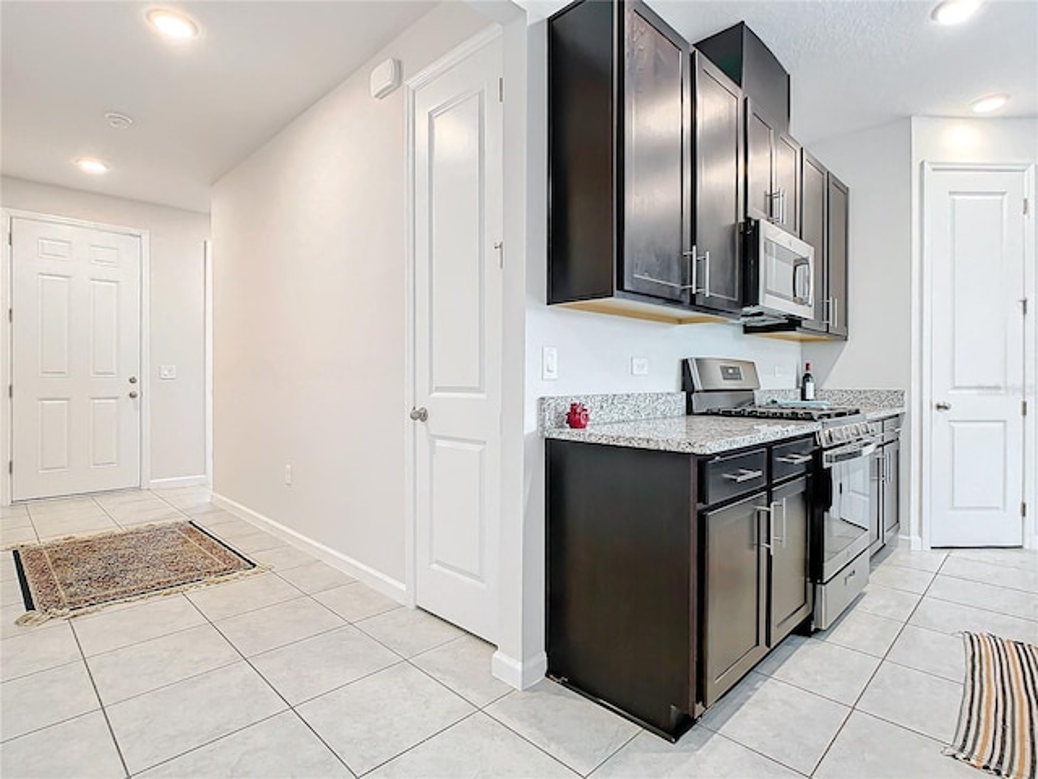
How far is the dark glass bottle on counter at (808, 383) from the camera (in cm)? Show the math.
Edges: (807, 362), (807, 401)
Physical span ≈ 25.9 cm
Span in pixels = 401 - 362 = 39 px
Focal length ≈ 580 px
Distance = focal length · physical span / span in pixels = 580 · 25.9 / 39 = 385.2 cm
